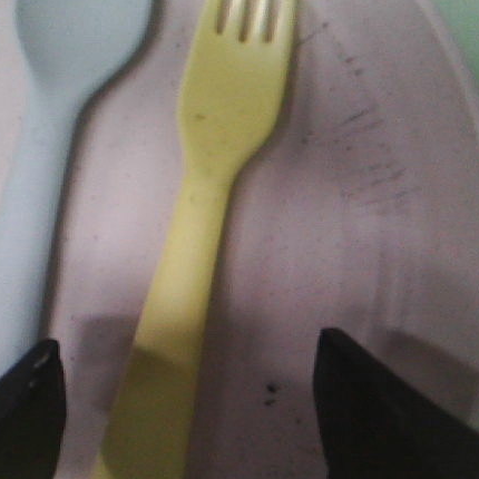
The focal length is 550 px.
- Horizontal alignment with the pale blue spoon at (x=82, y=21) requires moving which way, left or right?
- Left
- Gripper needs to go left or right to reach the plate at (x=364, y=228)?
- Right
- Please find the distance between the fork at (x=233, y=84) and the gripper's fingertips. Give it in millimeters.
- About 69 mm
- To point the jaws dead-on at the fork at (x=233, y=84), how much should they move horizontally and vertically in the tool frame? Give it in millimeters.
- Right: 8 mm and up: 56 mm
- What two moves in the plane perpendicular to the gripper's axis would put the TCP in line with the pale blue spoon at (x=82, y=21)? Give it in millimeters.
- Left: 28 mm and up: 70 mm
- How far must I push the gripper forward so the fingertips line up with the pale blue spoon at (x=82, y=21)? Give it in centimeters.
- About 4.2 cm
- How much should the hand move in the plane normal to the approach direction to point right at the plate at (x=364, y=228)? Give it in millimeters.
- Right: 42 mm and up: 22 mm
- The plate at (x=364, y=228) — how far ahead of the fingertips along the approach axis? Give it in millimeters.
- About 32 mm
